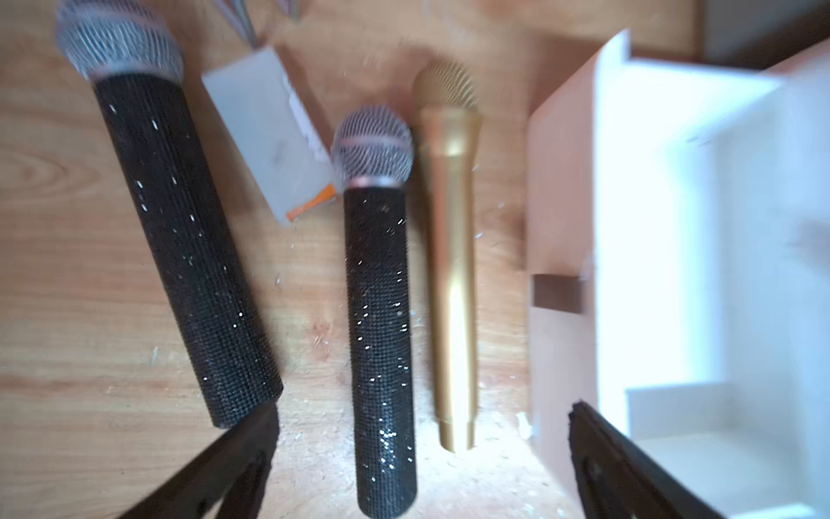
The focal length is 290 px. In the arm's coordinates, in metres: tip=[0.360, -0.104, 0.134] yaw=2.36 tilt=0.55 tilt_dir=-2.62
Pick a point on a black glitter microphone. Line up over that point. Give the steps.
Black glitter microphone: at (116, 42)
Where the gripper would land: (397, 350)
Offset right in the image ≈ -0.145 m
Offset up in the image ≈ 0.153 m
Image right, in the arm's axes = (cos(yaw), sin(yaw)) = (cos(2.36), sin(2.36)) = (-0.710, 0.704)
Image up, in the arm's axes = (-sin(yaw), cos(yaw)) = (-0.704, -0.710)
Move = offset right * image right + offset up * image up = -0.145 * (-0.710, 0.704) + 0.153 * (-0.704, -0.710) = (-0.005, -0.211) m
Target = tip + move = (0.360, -0.104) + (-0.005, -0.211) = (0.355, -0.315) m
Length of the move = sqrt((-0.005)^2 + (-0.211)^2) = 0.211 m
Lined up before moving (within 0.02 m)? 0.211 >= 0.02, so no
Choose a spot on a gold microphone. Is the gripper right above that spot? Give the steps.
Gold microphone: at (445, 89)
Where the gripper would land: (397, 350)
Offset right in the image ≈ 0.028 m
Offset up in the image ≈ 0.148 m
Image right, in the arm's axes = (cos(yaw), sin(yaw)) = (cos(2.36), sin(2.36)) = (-0.710, 0.704)
Image up, in the arm's axes = (-sin(yaw), cos(yaw)) = (-0.704, -0.710)
Move = offset right * image right + offset up * image up = 0.028 * (-0.710, 0.704) + 0.148 * (-0.704, -0.710) = (-0.124, -0.085) m
Target = tip + move = (0.360, -0.104) + (-0.124, -0.085) = (0.236, -0.189) m
Length of the move = sqrt((-0.124)^2 + (-0.085)^2) = 0.150 m
Lined up (within 0.02 m)? 0.150 >= 0.02, so no
